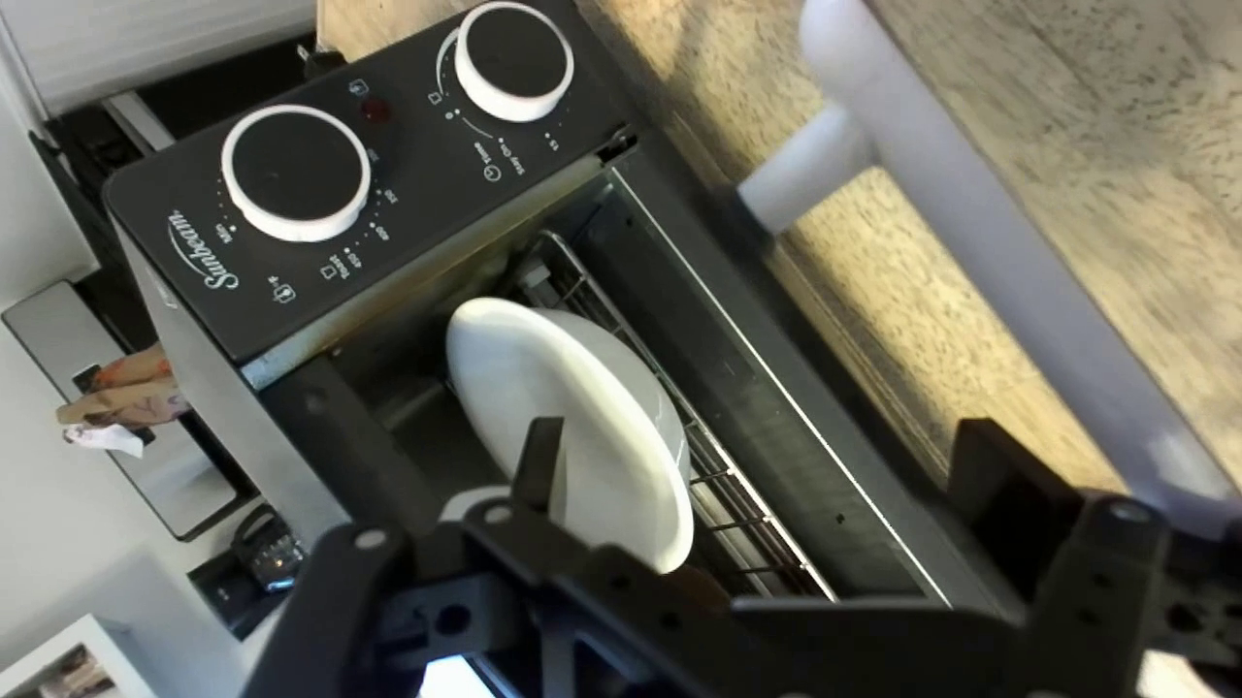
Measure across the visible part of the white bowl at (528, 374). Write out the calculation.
Physical span ≈ 13.3 cm
Edge pixels: (453, 317), (688, 552)
Apparent span = √((688 − 453)² + (552 − 317)²) = 332 px
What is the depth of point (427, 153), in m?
0.257
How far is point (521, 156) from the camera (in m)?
0.270
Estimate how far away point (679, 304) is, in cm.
33.5
